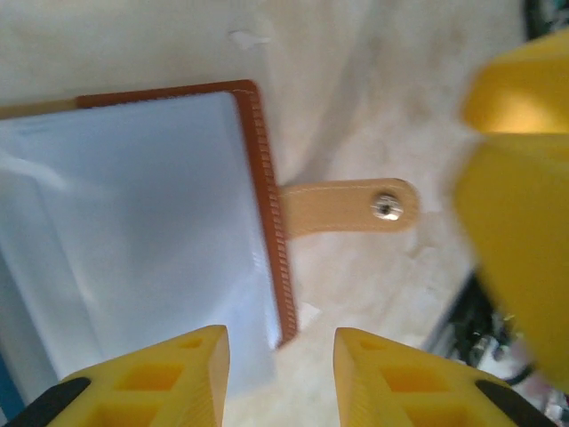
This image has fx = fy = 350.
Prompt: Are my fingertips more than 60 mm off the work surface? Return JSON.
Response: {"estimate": false}

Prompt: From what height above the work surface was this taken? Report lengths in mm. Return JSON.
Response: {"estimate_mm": 105}

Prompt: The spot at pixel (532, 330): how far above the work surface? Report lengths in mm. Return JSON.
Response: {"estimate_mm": 93}

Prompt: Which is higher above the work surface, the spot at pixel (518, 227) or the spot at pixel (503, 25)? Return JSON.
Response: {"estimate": "spot at pixel (518, 227)"}

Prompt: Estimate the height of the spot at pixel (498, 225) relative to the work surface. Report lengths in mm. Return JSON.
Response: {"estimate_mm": 87}

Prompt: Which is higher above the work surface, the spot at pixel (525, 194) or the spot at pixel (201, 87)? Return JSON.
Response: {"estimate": "spot at pixel (525, 194)"}

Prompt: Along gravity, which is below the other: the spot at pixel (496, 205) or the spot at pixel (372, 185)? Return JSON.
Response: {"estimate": "spot at pixel (372, 185)"}

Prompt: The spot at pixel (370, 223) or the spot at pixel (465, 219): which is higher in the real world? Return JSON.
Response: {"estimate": "spot at pixel (465, 219)"}

